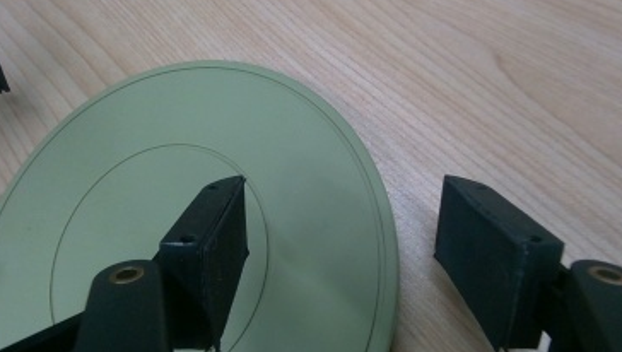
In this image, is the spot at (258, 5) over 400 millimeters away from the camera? no
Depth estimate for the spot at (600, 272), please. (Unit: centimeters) 6.5 centimeters
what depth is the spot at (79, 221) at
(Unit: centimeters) 13.0 centimeters
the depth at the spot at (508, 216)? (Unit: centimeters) 7.5 centimeters
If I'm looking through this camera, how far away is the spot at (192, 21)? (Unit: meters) 0.180 meters
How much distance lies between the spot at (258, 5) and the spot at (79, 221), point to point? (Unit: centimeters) 12.0 centimeters
